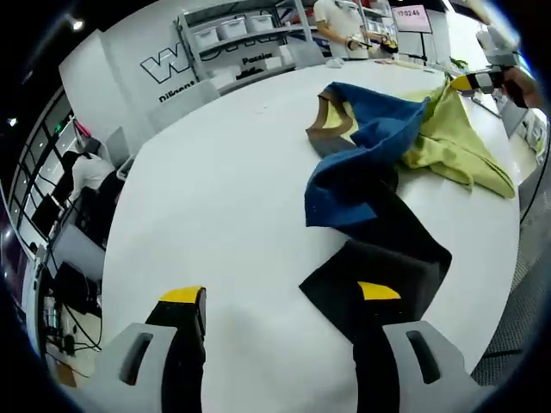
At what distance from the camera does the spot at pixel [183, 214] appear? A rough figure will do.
Looks like 23 cm.
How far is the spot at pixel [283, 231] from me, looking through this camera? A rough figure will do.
Close to 17 cm.
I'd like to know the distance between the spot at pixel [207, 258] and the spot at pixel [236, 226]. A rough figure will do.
Close to 5 cm.
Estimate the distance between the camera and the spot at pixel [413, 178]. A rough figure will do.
Maybe 17 cm.
